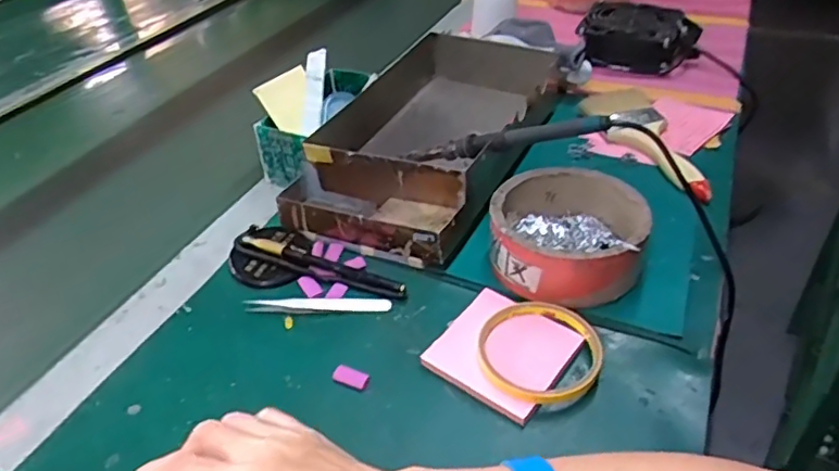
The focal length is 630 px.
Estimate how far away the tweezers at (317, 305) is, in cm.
50.0
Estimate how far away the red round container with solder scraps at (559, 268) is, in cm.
52.3
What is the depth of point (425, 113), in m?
0.608
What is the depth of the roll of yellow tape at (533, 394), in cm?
44.6
